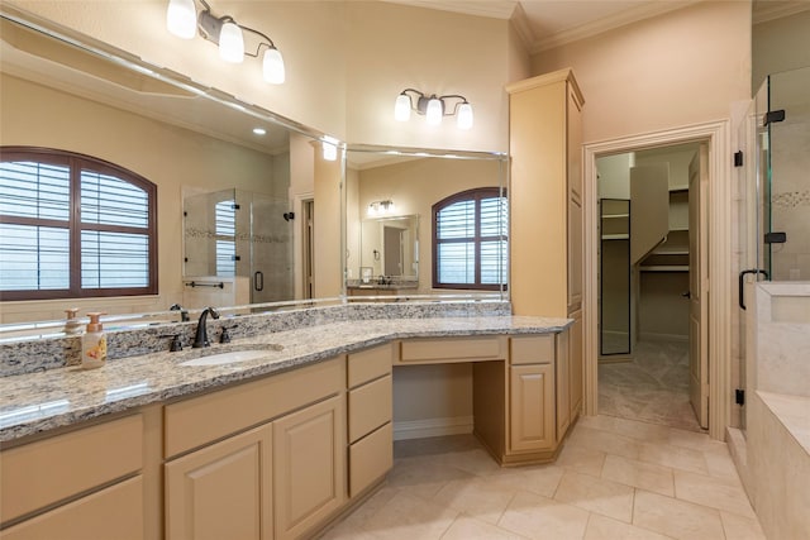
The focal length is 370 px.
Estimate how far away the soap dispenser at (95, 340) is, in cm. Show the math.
Edges: (93, 312), (93, 368)
Real size ≈ 19.2 cm
Size in pixels = 368 - 312 = 56 px
Distance from the camera = focal length · real size / size in pixels = 370 · 19.2 / 56 = 126.9 cm
